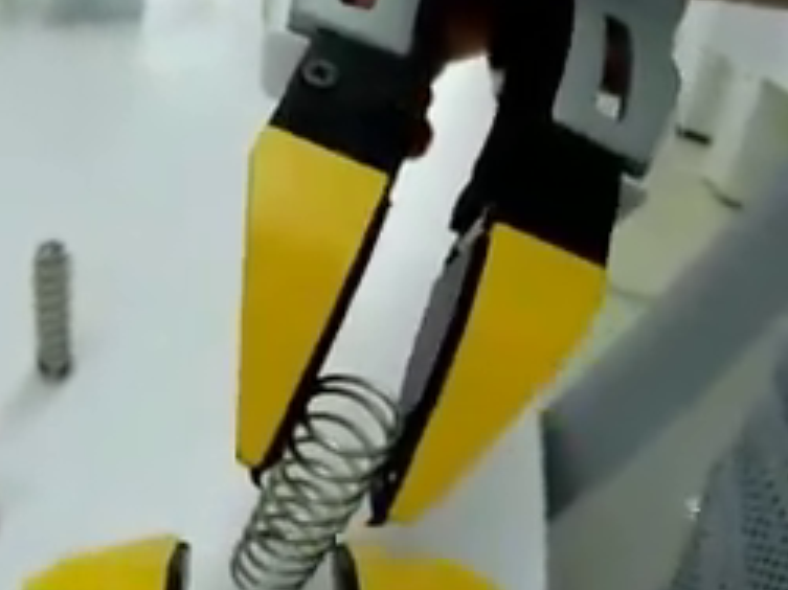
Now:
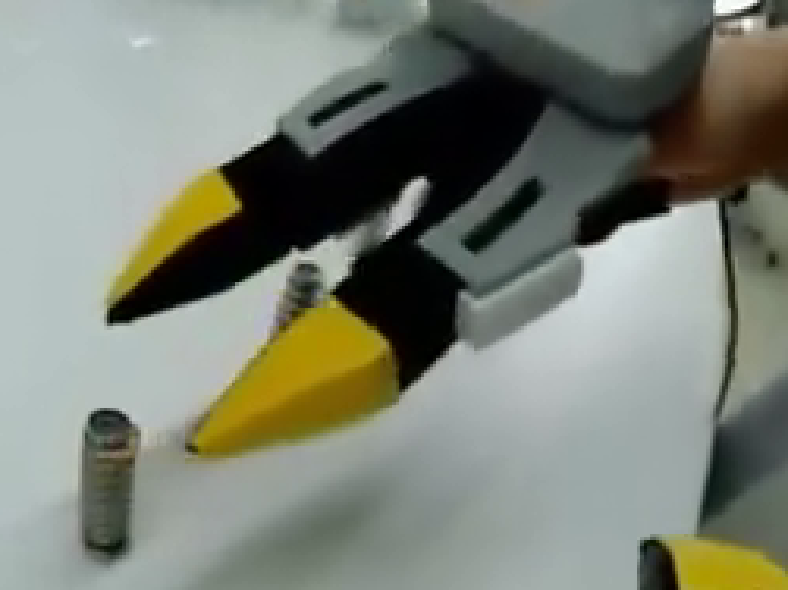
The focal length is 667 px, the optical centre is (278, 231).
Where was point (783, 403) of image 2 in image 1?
[620, 370]
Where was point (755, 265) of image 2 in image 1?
hidden
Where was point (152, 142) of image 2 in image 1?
out of view
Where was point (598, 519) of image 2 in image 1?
out of view
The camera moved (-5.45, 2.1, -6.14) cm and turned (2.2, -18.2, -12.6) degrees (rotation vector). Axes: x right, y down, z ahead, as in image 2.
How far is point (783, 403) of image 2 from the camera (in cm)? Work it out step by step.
Same point in image 1: (620, 370)
Lens distortion: too large to triangulate
Depth ≈ 26.2 cm
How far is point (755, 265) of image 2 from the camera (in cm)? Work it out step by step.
Same point in image 1: hidden, so can't triangulate
Depth ≈ 240.8 cm
